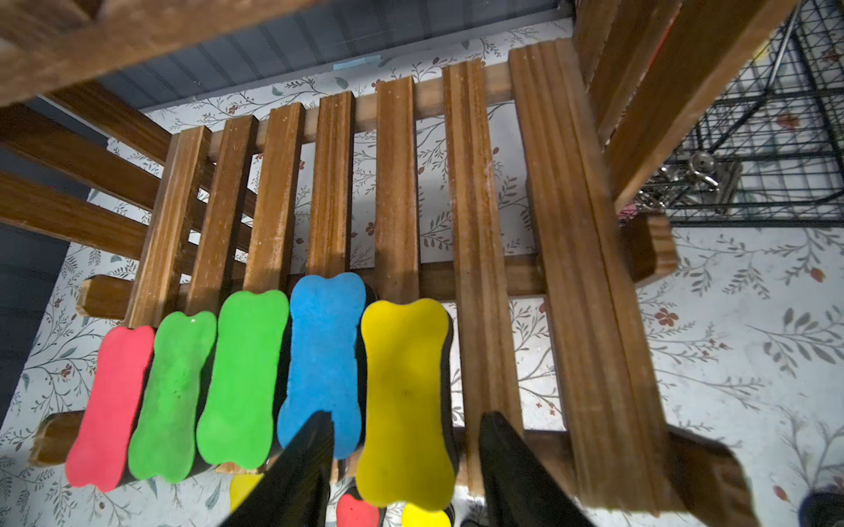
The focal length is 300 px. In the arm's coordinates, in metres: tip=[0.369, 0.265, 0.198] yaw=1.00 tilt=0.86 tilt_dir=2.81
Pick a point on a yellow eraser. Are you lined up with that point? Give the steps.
Yellow eraser: pixel (404, 365)
Spot straight below the gripper: (422, 419)
Error right in the image: about -0.007 m
Error up in the image: about 0.018 m
Image right, in the arm's axes = (cos(yaw), sin(yaw)) = (cos(1.00), sin(1.00)) = (0.540, 0.841)
Image up, in the arm's axes = (-sin(yaw), cos(yaw)) = (-0.841, 0.540)
Move = error right * image right + error up * image up = -0.007 * (0.540, 0.841) + 0.018 * (-0.841, 0.540) = (-0.019, 0.004) m
New position = tip + move = (0.369, 0.265) + (-0.019, 0.004) = (0.350, 0.269) m
Length of the move = sqrt((-0.019)^2 + 0.004^2) = 0.019 m
Lined up (within 0.02 m)? 0.019 < 0.02, so yes
